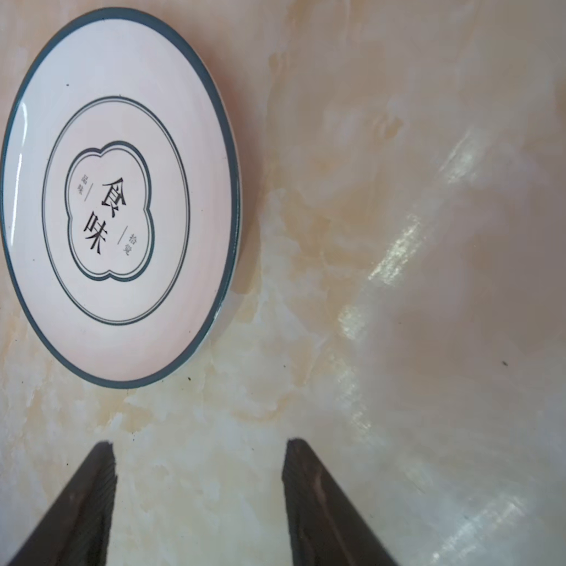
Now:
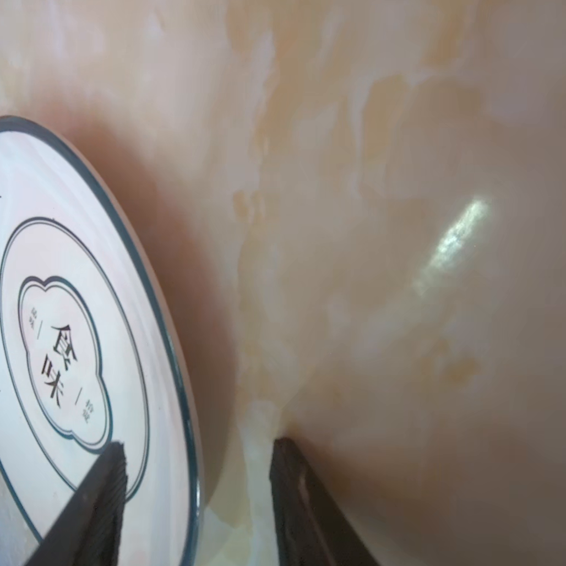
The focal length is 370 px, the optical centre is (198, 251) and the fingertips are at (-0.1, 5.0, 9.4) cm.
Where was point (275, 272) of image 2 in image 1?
[293, 101]
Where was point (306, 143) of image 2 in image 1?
[318, 19]
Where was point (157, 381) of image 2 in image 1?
[204, 189]
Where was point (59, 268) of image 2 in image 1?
[118, 134]
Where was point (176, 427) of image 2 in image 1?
[219, 220]
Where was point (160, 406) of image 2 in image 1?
[204, 208]
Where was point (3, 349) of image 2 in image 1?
[42, 224]
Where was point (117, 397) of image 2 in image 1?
[161, 222]
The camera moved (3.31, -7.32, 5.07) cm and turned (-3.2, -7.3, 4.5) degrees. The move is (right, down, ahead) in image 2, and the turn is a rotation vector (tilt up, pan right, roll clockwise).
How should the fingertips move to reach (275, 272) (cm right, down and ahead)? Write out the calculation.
Same point in image 1: (293, 101)
Lens distortion: small
Corrected for the turn = (293, 101) rotated by (3.2, 7.3, -4.5) degrees = (334, 60)
Shift in y = 60 − 272 = -212 px
Pixels from centre = 60 − 251 = -191 px
Depth = (focal length × move down − pixels from centre × move ahead) ÷ shift = (370 × (-7.32) − (-191) × 5.07) ÷ (-212) = (-2708.4 − (-968.37)) ÷ (-212) = -1740.03 ÷ (-212) = 8.2 cm
Right of the camera = (x − centre x) × depth ÷ focal length = (275 − 198) × 8.2 ÷ 370 = 1.7 cm
Down from the camera = (y − centre y) × depth ÷ focal length = (272 − 251) × 8.2 ÷ 370 = 0.5 cm
From the fingertips = (right, down, depth) − fingertips = (1.7, 0.5, 8.2) − (-0.1, 5.0, 9.4) = (1.8, -4.5, -1.2) cm
If I closed now, would that point be between the fingertips? no
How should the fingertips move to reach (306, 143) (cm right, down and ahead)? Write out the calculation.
Same point in image 1: (318, 19)
Lens distortion: small, but non-square pixels can throw off triangulation
Depth by eye ≈ 7.9 cm
Right of the camera = (x − centre x) × depth ÷ focal length = (306 − 198) × 7.9 ÷ 370 = 2.3 cm
Down from the camera = (y − centre y) × depth ÷ focal length = (143 − 251) × 7.9 ÷ 370 = -2.3 cm
From the fingertips = (right, down, depth) − fingertips = (2.3, -2.3, 7.9) − (-0.1, 5.0, 9.4) = (2.4, -7.3, -1.5) cm
If I closed now, would that point be between the fingertips? no
